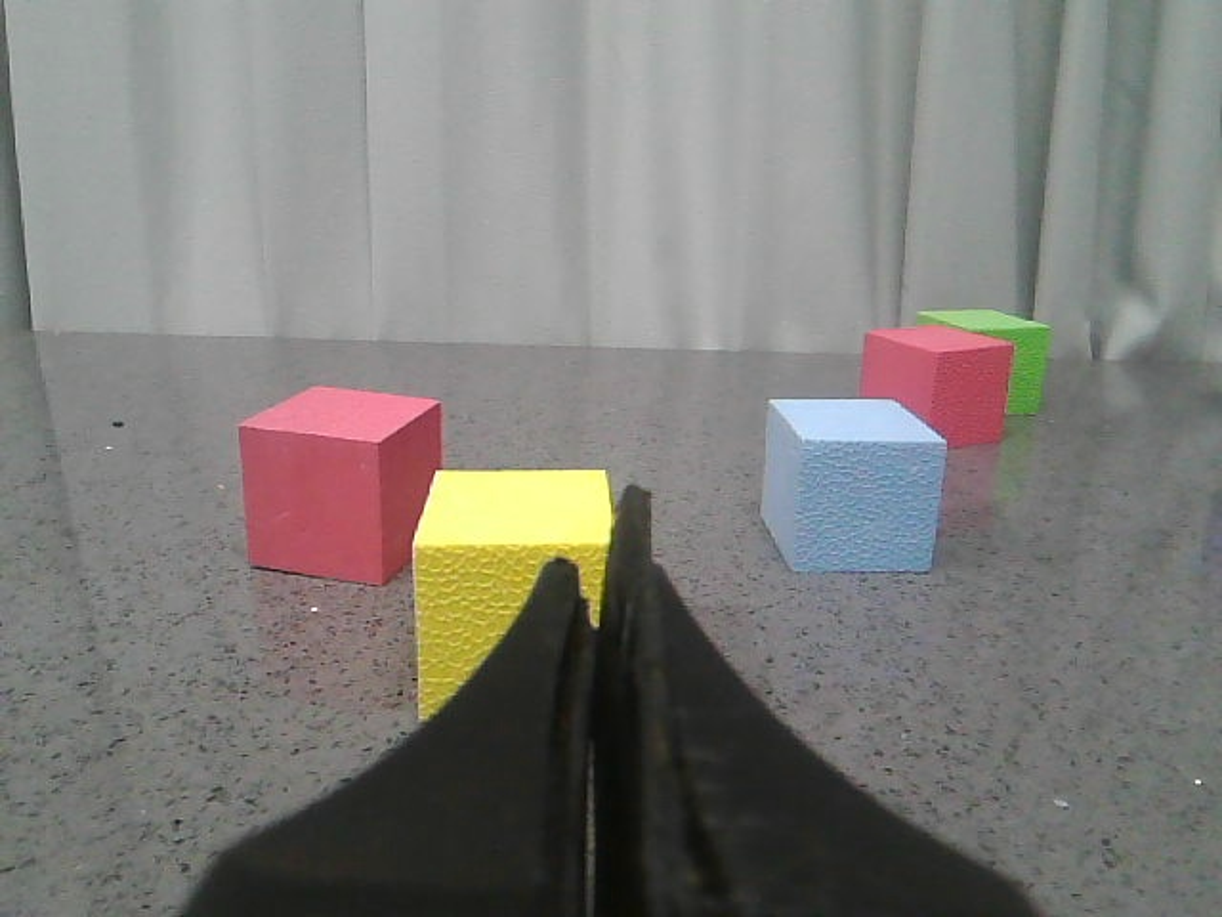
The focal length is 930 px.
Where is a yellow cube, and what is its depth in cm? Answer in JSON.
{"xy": [493, 526], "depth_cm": 28.2}
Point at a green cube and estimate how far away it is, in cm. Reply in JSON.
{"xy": [1033, 335], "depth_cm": 60.7}
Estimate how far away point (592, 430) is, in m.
0.574
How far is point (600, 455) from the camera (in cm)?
52.8
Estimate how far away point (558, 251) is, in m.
0.776
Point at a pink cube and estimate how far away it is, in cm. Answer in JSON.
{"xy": [340, 463], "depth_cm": 36.0}
